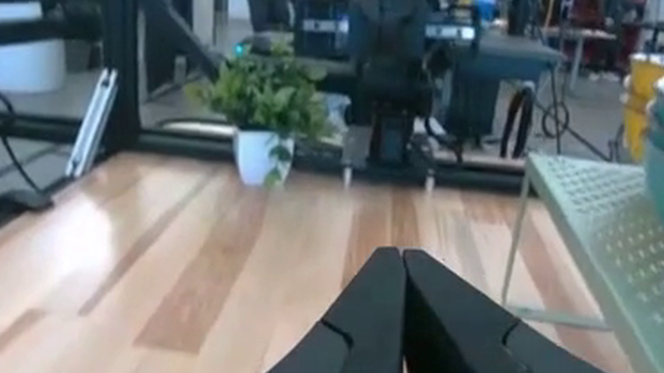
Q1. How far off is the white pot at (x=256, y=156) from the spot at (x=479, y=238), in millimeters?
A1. ~268mm.

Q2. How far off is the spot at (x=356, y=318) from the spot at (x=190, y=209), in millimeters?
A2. ~567mm.

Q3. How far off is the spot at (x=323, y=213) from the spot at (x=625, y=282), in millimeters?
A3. ~424mm.

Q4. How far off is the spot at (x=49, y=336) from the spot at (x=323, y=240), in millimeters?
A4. ~265mm.

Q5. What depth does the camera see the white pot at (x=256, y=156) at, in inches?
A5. ~27in.

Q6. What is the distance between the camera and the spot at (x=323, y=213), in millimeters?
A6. ~650mm.

